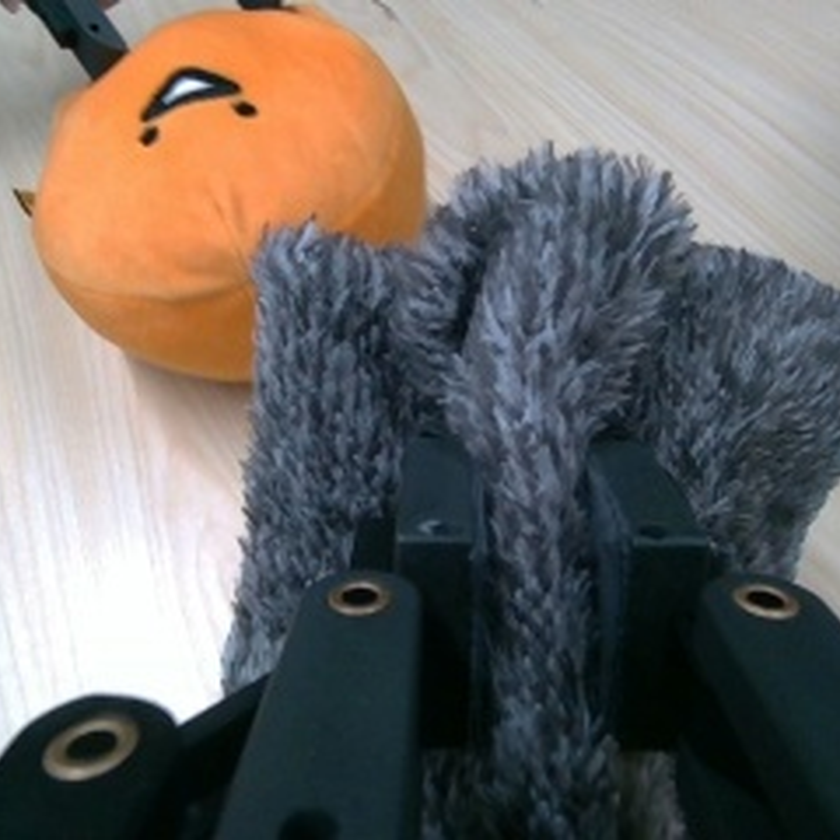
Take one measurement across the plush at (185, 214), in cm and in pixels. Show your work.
True span ≈ 12.1 cm
Edges: (74, 310), (375, 53)
Apparent span = √((375 - 74)² + (310 - 53)²) = 396 px
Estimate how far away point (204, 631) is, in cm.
21.4
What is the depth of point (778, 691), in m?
0.057
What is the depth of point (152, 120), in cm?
20.1
